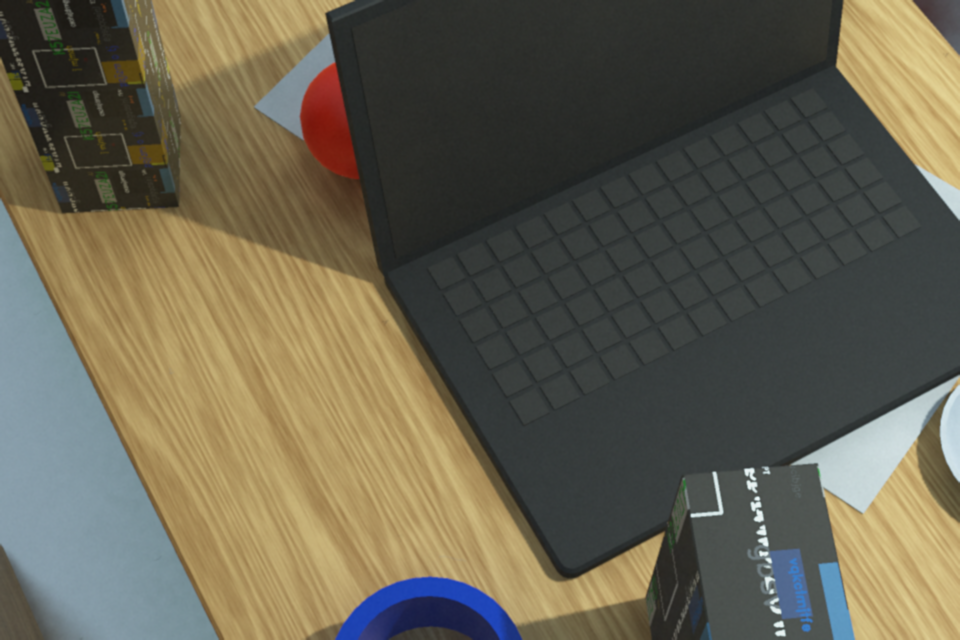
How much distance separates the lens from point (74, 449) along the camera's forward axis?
1.78 m

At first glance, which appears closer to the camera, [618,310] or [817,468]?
[817,468]

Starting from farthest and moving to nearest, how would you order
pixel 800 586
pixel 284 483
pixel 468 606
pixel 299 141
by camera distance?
pixel 299 141, pixel 284 483, pixel 468 606, pixel 800 586

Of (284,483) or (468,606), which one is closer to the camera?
(468,606)

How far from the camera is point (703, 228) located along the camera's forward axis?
0.96 metres

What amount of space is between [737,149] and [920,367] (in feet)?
0.56

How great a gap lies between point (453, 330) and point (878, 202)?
0.26 meters

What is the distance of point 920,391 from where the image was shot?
910 millimetres

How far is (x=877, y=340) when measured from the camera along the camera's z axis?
92.2 centimetres

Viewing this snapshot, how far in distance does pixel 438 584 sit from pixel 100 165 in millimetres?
310

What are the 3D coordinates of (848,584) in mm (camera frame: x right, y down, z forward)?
(192, 138, 867)

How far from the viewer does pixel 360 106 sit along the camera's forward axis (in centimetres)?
84.0

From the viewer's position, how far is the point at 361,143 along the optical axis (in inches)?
33.78

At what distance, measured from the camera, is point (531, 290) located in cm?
93.4

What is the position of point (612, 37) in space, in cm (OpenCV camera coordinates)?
(7.1, -15.2, 89.6)

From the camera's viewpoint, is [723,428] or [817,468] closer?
[817,468]

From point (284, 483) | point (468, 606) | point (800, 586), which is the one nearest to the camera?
point (800, 586)

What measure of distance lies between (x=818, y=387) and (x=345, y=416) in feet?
0.85

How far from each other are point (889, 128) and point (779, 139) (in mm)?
74

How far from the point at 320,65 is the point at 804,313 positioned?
1.086ft

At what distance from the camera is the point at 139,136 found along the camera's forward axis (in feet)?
2.98

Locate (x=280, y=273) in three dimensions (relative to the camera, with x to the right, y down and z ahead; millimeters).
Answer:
(-114, -27, 952)

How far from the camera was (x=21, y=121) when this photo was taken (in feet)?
3.28
